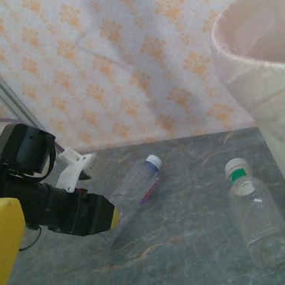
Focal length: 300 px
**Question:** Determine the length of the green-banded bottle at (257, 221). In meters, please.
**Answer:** 0.163 meters

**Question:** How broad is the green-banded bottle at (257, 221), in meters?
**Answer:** 0.059 meters

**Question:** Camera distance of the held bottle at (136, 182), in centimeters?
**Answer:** 57.8 centimeters

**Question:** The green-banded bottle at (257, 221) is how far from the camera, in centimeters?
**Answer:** 37.9 centimeters

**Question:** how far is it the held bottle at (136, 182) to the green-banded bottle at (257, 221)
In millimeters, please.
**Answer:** 267 millimeters

